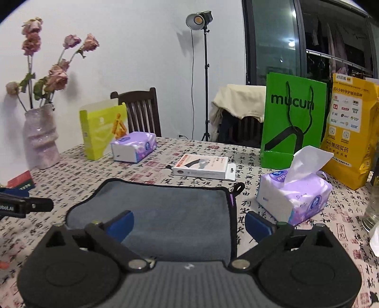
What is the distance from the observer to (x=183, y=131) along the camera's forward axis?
1.74m

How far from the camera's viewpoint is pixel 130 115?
1044 mm

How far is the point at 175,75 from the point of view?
1.45 meters

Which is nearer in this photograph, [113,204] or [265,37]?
[113,204]

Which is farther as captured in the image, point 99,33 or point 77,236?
point 99,33

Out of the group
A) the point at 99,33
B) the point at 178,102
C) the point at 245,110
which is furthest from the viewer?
the point at 178,102

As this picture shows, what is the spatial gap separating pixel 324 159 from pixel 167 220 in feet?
1.03

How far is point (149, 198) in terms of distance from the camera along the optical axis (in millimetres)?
344

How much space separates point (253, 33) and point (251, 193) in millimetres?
1945

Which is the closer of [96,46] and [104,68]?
[96,46]

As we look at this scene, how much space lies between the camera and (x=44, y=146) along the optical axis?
0.49 m

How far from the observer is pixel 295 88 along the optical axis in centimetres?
36.2

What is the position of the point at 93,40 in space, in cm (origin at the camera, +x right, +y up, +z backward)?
(-39.6, 53.0, -48.6)

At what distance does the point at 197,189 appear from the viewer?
375 millimetres

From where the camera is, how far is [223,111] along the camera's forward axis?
1271 mm

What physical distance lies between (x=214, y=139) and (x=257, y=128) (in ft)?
1.16

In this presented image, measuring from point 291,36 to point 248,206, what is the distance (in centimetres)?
204.6

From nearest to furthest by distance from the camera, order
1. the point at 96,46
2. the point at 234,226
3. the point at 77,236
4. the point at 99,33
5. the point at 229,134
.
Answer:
the point at 77,236 < the point at 234,226 < the point at 96,46 < the point at 99,33 < the point at 229,134

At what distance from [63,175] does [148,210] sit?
14.93 inches

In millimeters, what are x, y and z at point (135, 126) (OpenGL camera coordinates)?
(-367, 288, -1100)

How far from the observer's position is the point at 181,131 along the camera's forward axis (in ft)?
5.58

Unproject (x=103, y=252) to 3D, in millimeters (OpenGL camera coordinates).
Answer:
(-37, -35, -62)

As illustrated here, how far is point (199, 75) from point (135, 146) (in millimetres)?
1406
